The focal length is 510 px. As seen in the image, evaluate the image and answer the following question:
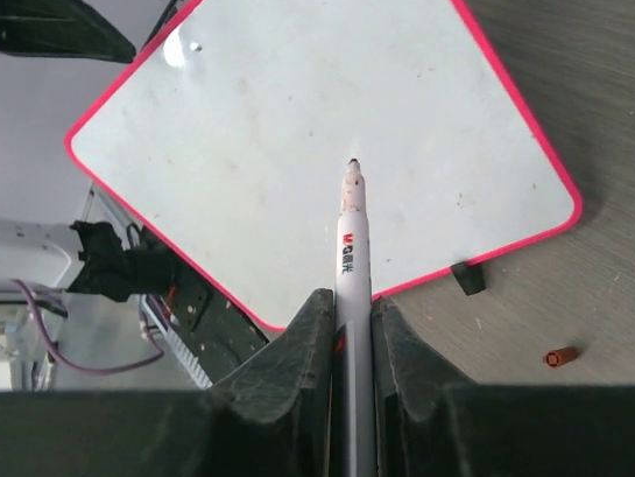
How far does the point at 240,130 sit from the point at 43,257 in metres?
0.33

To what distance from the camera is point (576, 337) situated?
36.6 cm

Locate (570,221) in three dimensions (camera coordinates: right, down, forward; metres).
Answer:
(0.184, -0.013, 0.350)

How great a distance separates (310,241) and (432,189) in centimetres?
12.6

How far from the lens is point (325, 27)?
315mm

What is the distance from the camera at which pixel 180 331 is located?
0.72 meters

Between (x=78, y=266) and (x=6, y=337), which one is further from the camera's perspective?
(x=6, y=337)

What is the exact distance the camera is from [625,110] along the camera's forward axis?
1.166ft

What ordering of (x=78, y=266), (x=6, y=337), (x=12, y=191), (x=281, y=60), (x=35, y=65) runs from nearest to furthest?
(x=281, y=60)
(x=78, y=266)
(x=35, y=65)
(x=12, y=191)
(x=6, y=337)

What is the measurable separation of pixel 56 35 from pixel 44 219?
0.69 metres

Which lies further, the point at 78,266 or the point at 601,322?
the point at 78,266

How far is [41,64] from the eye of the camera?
0.80 meters

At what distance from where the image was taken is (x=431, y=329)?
0.45m

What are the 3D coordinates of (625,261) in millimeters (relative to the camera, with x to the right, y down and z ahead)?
(225, 17, 347)

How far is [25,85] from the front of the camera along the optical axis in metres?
0.80

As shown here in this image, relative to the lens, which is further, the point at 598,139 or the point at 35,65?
the point at 35,65

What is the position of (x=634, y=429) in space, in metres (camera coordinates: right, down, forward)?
(0.021, 0.012, 0.031)

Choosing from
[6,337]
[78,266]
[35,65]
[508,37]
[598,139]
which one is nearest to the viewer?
[598,139]

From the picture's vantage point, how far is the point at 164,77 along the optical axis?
378 millimetres

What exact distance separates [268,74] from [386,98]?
0.270 feet

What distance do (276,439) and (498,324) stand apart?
394 millimetres

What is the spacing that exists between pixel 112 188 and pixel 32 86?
1.472ft

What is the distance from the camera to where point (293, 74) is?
343mm
